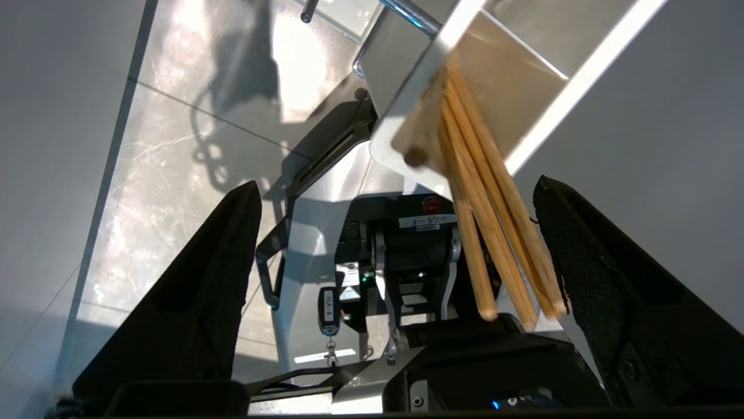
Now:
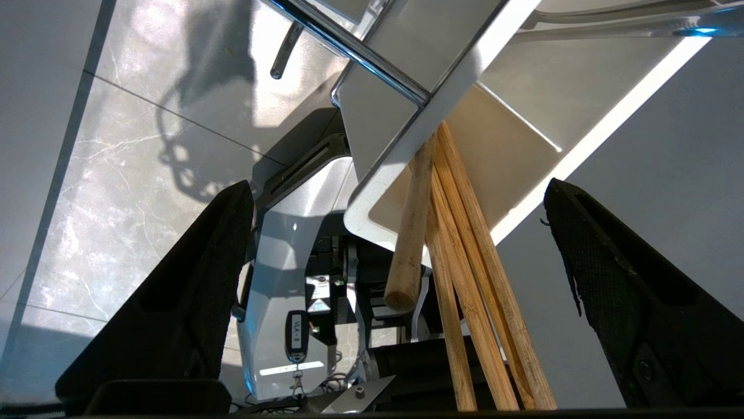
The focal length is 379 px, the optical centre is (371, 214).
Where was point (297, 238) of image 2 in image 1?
[326, 224]
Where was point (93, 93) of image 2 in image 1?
[136, 98]
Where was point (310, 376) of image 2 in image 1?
[343, 360]
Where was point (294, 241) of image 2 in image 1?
[324, 227]
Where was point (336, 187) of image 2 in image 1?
[362, 171]
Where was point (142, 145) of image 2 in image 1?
[180, 145]
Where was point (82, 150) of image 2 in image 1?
[127, 152]
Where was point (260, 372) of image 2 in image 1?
[295, 360]
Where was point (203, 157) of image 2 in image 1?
[236, 154]
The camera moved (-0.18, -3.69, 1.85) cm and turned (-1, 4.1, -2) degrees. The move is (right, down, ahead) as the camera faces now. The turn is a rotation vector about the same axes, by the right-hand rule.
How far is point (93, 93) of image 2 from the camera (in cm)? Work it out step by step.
Same point in image 1: (136, 98)
Lens distortion: small
Corrected for the turn = (136, 98) rotated by (1, -4.1, 2) degrees = (100, 76)
Shift in y = 76 − 93 = -17 px
Pixels from centre = 76 − 214 = -138 px
Depth = (focal length × move down − pixels from centre × move ahead) / shift = (379 × (-3.69) − (-138) × 1.85) / (-17) = (-1398.51 − (-255.3)) / (-17) = -1143.21 / (-17) = 67.2 cm
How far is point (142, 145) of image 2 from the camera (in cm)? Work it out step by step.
Same point in image 1: (180, 145)
Lens distortion: small
Corrected for the turn = (180, 145) rotated by (1, -4.1, 2) degrees = (147, 128)
Shift in y = 128 − 145 = -17 px
Pixels from centre = 128 − 214 = -86 px
Depth = (focal length × move down − pixels from centre × move ahead) / shift = (379 × (-3.69) − (-86) × 1.85) / (-17) = (-1398.51 − (-159.1)) / (-17) = -1239.41 / (-17) = 72.9 cm
